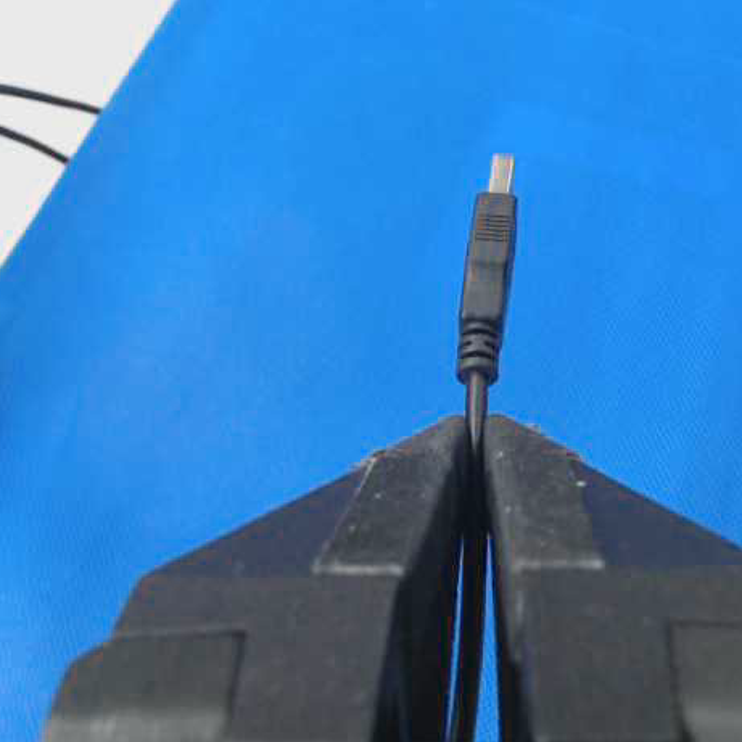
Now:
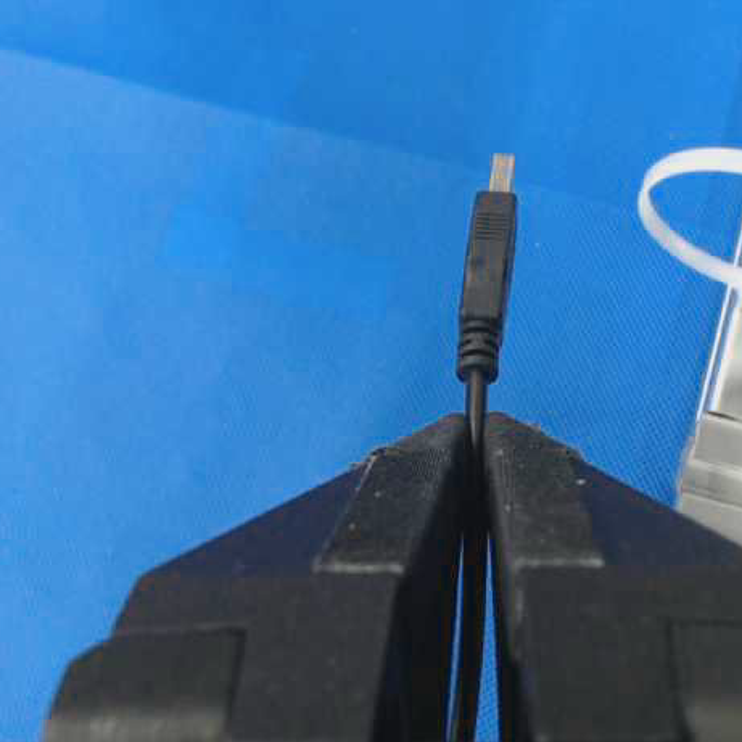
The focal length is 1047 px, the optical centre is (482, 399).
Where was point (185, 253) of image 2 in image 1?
out of view
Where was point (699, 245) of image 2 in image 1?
out of view
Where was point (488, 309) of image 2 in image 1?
moved
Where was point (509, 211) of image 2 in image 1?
moved
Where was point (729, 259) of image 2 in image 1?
out of view
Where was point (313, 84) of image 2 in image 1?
out of view
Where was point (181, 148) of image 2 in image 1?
out of view
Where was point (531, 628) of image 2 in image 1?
on the gripper
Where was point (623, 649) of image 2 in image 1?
on the gripper
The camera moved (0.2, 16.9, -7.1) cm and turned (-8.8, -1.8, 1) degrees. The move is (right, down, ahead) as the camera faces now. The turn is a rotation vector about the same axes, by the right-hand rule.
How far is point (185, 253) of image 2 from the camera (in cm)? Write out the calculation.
Match in image 1: out of view, so can't triangulate
Depth by eye ≈ 27.3 cm
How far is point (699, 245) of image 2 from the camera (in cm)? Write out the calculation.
Match in image 1: out of view, so can't triangulate
Depth by eye ≈ 26.9 cm
